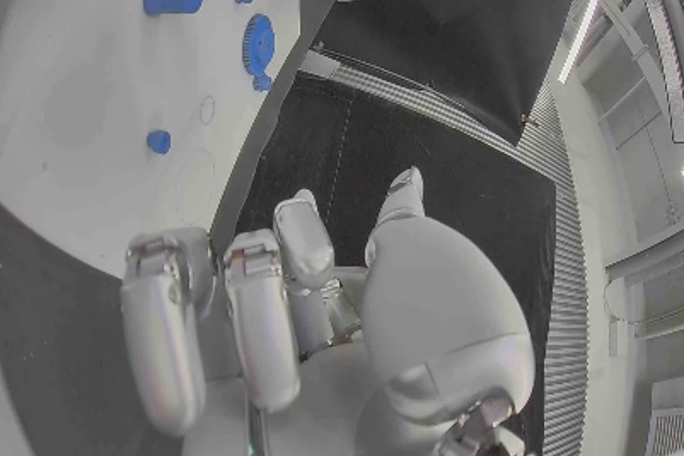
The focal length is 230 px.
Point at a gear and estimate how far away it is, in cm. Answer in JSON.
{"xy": [258, 45], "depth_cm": 22.7}
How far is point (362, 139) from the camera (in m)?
0.926
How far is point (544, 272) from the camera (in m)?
0.941
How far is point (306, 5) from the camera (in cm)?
37.1
